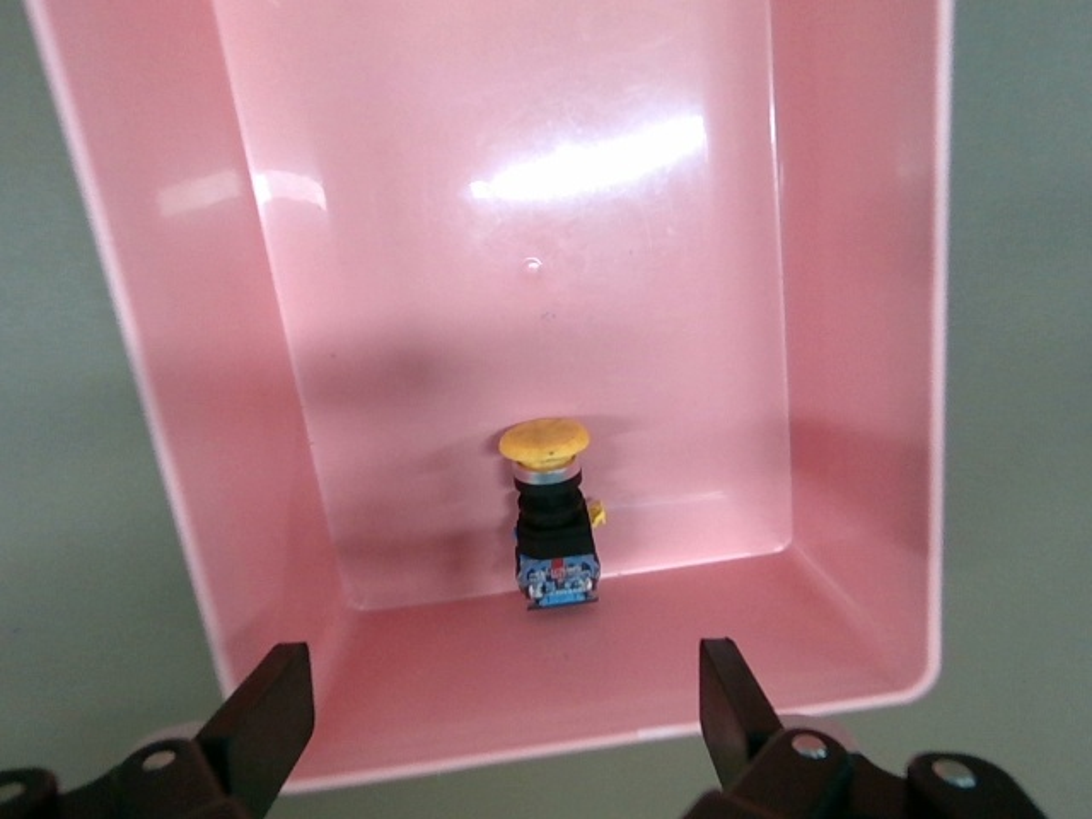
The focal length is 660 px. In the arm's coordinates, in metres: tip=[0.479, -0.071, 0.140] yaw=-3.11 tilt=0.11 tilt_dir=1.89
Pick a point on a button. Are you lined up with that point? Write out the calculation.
Button: pixel (550, 512)
Spot straight below the gripper: (512, 487)
Offset right in the image ≈ 0.016 m
Offset up in the image ≈ -0.009 m
Image right, in the arm's axes = (cos(yaw), sin(yaw)) = (cos(-3.11), sin(-3.11)) = (-1.000, -0.032)
Image up, in the arm's axes = (-sin(yaw), cos(yaw)) = (0.032, -1.000)
Move = offset right × image right + offset up × image up = 0.016 × (-1.000, -0.032) + (-0.009) × (0.032, -1.000) = (-0.016, 0.008) m
Target = tip + move = (0.479, -0.071) + (-0.016, 0.008) = (0.463, -0.063) m
Length of the move = √((-0.016)² + 0.008²) = 0.018 m
Lined up (within 0.02 m)? 0.018 < 0.02, so yes
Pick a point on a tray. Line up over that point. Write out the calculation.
Tray: pixel (852, 256)
Spot straight below the gripper: (512, 487)
Offset right in the image ≈ 0.124 m
Offset up in the image ≈ 0.095 m
Image right, in the arm's axes = (cos(yaw), sin(yaw)) = (cos(-3.11), sin(-3.11)) = (-1.000, -0.032)
Image up, in the arm's axes = (-sin(yaw), cos(yaw)) = (0.032, -1.000)
Move = offset right × image right + offset up × image up = 0.124 × (-1.000, -0.032) + 0.095 × (0.032, -1.000) = (-0.121, -0.099) m
Target = tip + move = (0.479, -0.071) + (-0.121, -0.099) = (0.358, -0.170) m
Length of the move = √((-0.121)² + (-0.099)²) = 0.156 m
Lined up to begin with (within 0.02 m)? 0.156 ≥ 0.02, so no
